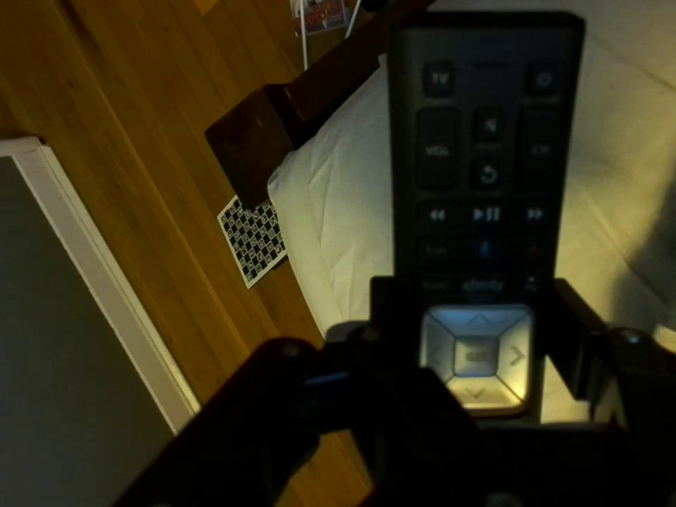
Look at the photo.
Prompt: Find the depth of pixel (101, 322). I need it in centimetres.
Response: The camera is 145.2 centimetres from pixel (101, 322).

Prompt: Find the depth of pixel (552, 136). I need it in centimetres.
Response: The camera is 12.7 centimetres from pixel (552, 136).

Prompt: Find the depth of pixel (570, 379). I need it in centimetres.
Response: The camera is 13.7 centimetres from pixel (570, 379).

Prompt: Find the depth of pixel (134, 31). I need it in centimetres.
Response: The camera is 121.7 centimetres from pixel (134, 31).

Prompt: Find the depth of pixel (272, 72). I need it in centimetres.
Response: The camera is 106.1 centimetres from pixel (272, 72).

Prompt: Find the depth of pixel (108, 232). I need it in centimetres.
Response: The camera is 150.7 centimetres from pixel (108, 232).

